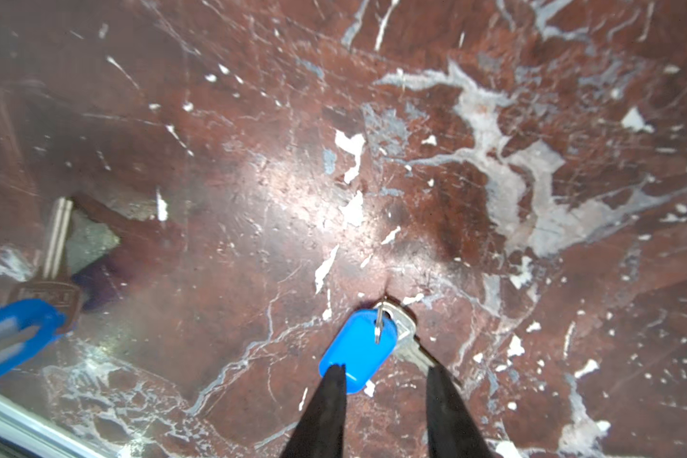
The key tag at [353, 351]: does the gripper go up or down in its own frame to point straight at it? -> Down
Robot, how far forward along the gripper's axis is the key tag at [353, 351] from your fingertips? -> Around 0.031 m
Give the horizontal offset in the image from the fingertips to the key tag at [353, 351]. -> Left: 0.013 m
